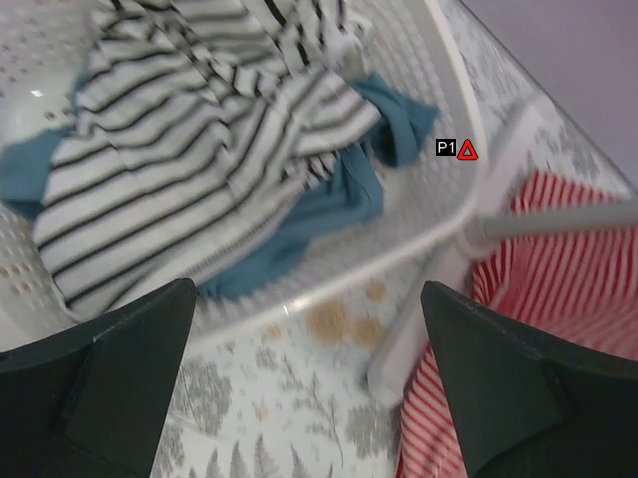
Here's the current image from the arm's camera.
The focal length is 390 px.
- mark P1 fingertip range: 232 millimetres.
